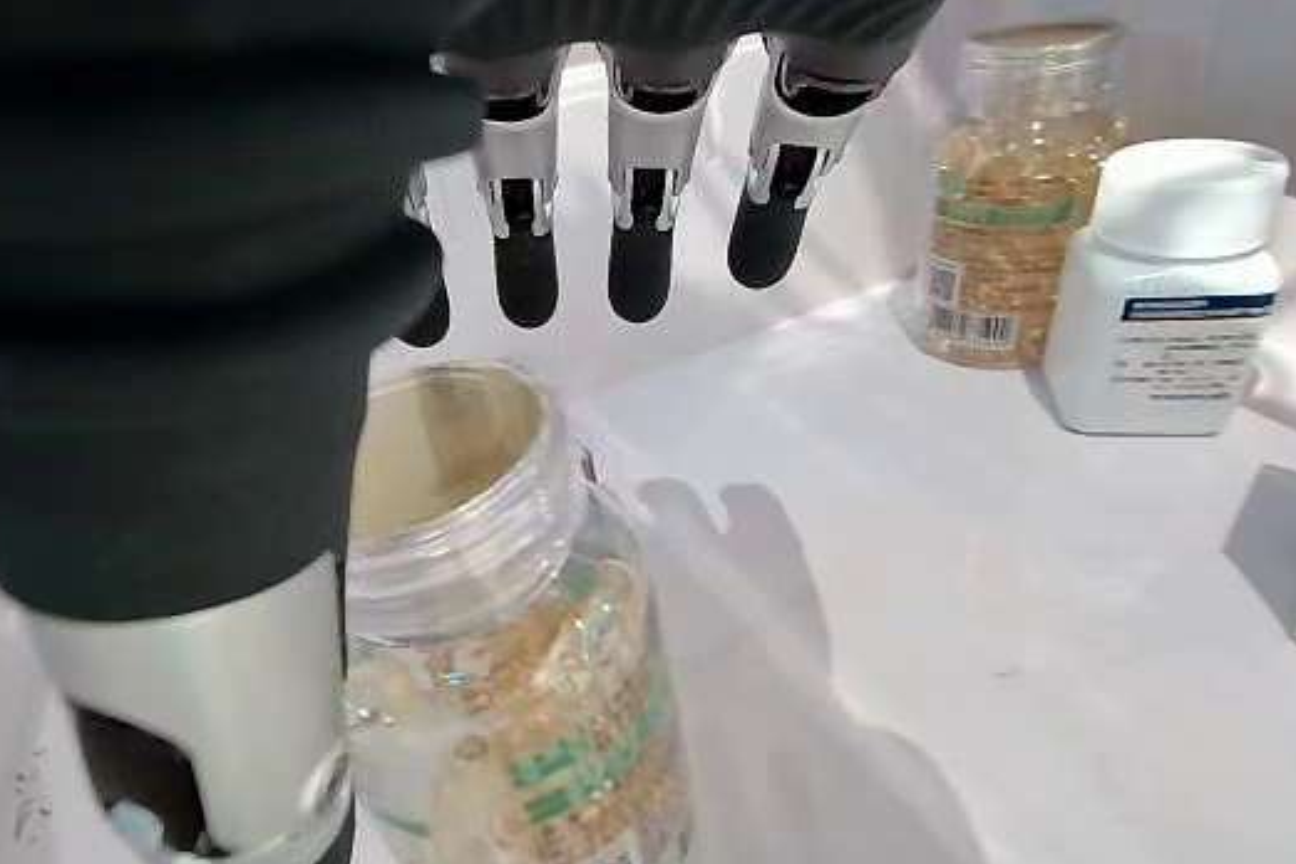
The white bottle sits 187mm from the camera.
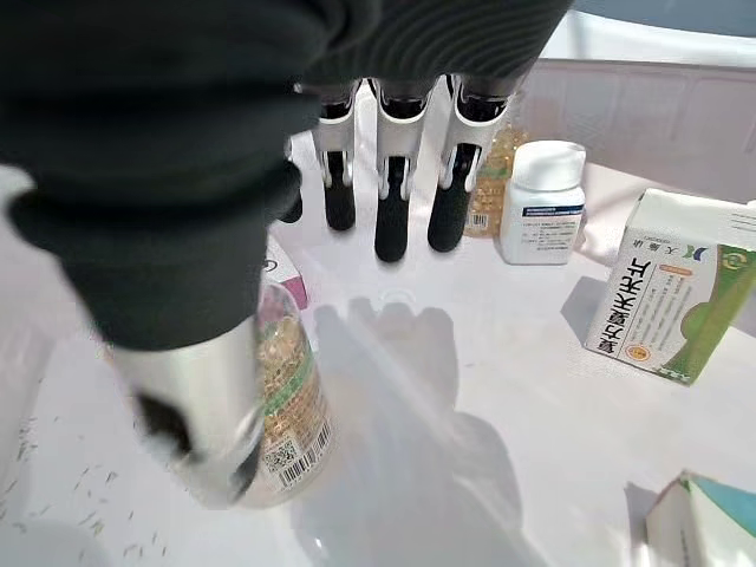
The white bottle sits 212mm from the camera.
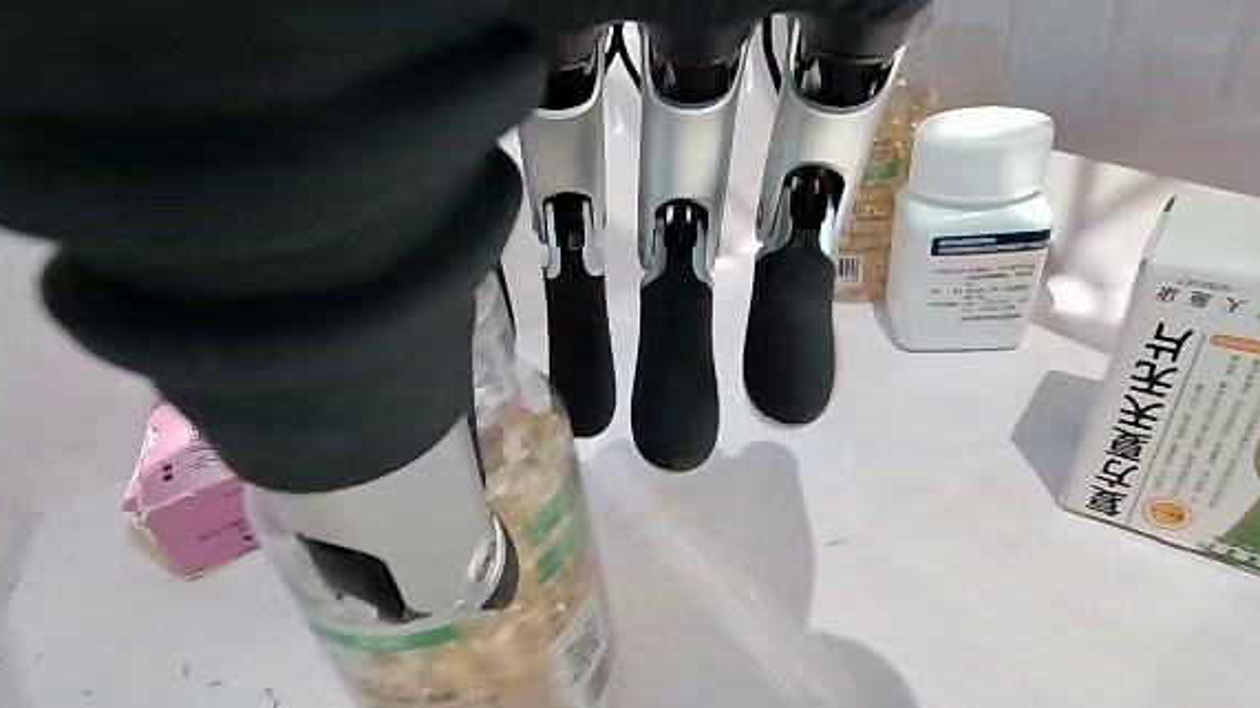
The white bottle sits 203mm from the camera.
